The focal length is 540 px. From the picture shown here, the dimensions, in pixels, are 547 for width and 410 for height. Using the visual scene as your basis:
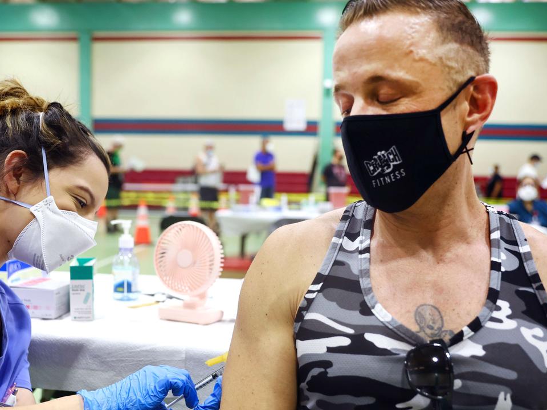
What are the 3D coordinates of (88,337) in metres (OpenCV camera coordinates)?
(-0.71, 0.51, 2.01)

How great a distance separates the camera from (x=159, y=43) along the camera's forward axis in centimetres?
1390

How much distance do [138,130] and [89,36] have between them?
2.74 metres

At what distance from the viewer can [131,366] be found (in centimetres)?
200

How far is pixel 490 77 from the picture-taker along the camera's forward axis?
107 cm

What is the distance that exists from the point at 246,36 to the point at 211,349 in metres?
12.9

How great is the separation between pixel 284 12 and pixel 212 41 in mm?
1987

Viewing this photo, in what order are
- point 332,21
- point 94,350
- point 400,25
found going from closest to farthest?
point 400,25 < point 94,350 < point 332,21

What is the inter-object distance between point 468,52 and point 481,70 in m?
0.06

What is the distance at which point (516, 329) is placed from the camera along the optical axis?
40.3 inches

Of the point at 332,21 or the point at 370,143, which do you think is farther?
the point at 332,21

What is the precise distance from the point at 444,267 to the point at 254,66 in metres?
13.3

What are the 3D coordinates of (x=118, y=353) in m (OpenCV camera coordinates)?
(-0.58, 0.56, 2.00)

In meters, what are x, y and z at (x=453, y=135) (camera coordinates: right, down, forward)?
(0.36, -0.14, 1.09)

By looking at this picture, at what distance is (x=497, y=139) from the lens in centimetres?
1387

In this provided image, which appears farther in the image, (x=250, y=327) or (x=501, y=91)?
(x=501, y=91)

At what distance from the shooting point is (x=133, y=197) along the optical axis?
45.4 ft

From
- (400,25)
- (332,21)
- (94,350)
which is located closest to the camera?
(400,25)

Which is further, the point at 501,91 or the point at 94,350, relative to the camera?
the point at 501,91

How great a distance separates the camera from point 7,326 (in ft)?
5.69

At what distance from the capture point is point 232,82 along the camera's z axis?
14.0 metres

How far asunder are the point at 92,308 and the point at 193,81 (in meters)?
12.5

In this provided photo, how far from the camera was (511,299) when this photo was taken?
1.06 metres
